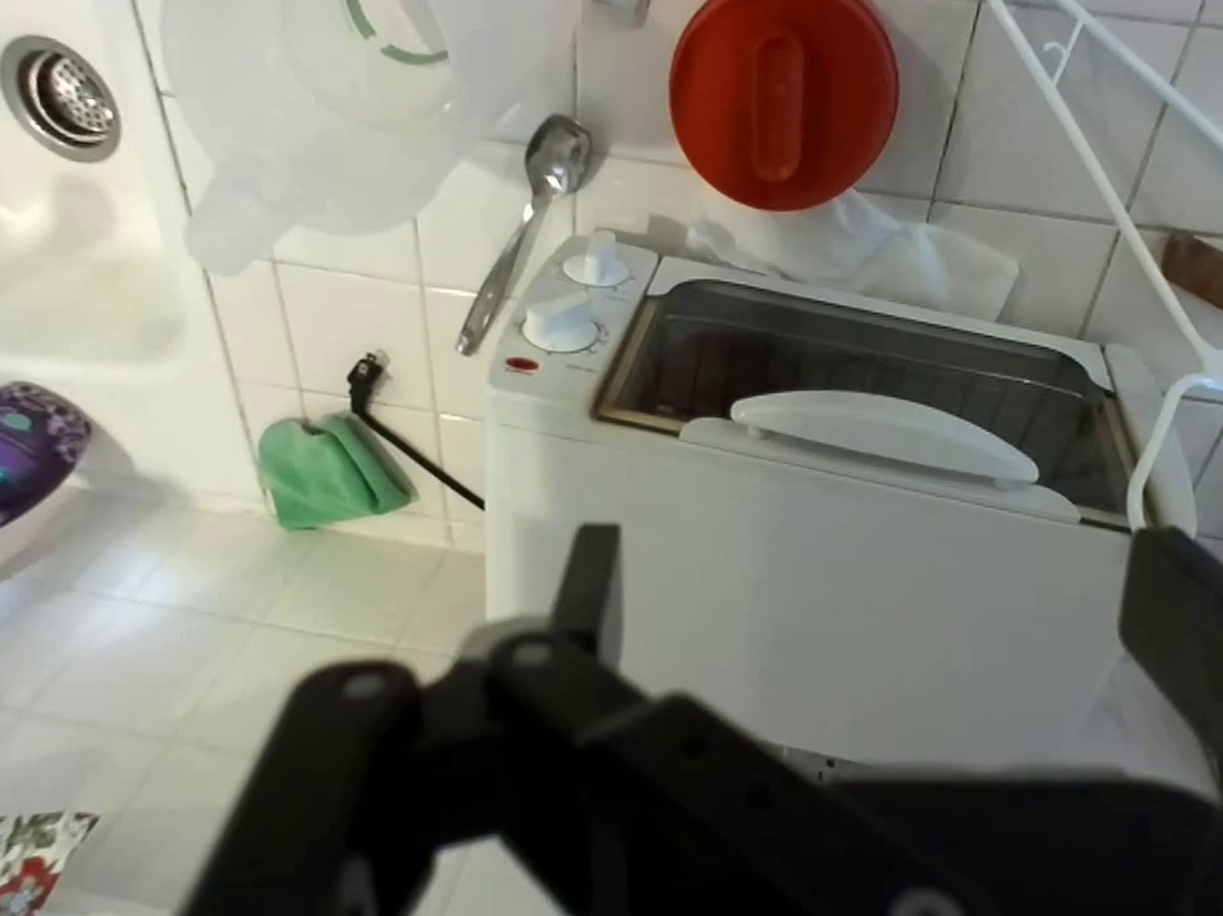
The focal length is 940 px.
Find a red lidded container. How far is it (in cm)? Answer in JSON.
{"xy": [713, 117], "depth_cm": 50.2}
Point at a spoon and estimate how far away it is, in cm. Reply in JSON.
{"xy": [507, 264], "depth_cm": 64.4}
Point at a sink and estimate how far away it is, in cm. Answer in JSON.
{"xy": [30, 286], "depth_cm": 88.4}
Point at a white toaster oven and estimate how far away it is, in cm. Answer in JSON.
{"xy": [803, 557], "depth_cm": 48.9}
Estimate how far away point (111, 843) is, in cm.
59.2
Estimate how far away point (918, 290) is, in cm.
60.3
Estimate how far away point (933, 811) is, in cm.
9.1
